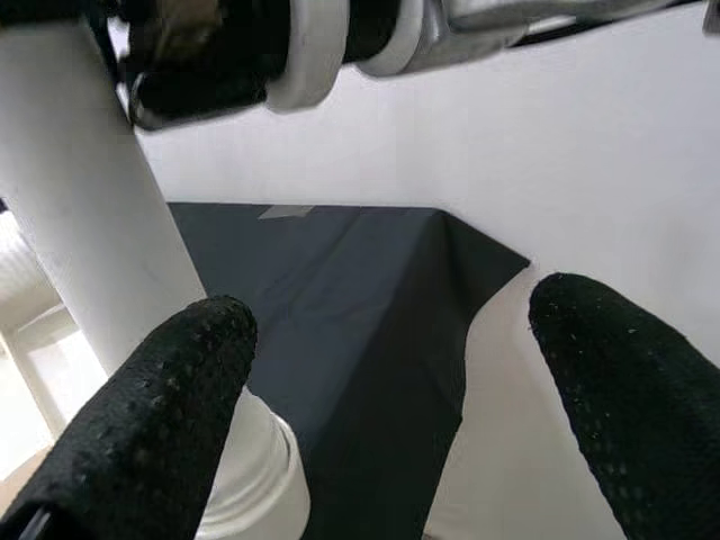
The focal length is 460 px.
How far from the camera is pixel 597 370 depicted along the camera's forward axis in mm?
76

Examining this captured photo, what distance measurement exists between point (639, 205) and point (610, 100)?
107 millimetres

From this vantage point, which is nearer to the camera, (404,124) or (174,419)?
(174,419)

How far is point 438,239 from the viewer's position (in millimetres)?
510

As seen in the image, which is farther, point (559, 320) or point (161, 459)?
point (559, 320)

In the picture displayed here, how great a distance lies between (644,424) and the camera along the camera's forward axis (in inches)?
2.59

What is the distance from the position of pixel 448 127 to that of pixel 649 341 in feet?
1.495

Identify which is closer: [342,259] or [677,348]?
[677,348]

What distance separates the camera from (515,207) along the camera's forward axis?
19.84 inches

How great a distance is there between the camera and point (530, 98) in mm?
446

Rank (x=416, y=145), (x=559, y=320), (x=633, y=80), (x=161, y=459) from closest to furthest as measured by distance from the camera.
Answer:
(x=161, y=459)
(x=559, y=320)
(x=633, y=80)
(x=416, y=145)

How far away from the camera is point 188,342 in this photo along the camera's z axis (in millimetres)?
74

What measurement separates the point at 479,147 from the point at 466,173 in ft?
0.106

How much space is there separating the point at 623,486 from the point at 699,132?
0.446 meters

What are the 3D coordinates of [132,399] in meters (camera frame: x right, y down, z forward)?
(-0.031, 0.018, 0.062)

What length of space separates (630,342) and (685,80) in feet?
1.403

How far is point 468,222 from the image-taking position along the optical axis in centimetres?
53.5

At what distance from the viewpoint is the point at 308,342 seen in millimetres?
367

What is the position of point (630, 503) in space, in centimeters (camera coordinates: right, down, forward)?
(4.0, 3.5, 6.9)

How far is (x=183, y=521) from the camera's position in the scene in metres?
0.066

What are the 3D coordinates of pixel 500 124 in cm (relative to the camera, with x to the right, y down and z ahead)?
(13.9, -14.8, 47.0)

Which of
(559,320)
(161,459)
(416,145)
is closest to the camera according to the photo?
(161,459)

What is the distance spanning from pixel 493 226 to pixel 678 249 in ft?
0.596
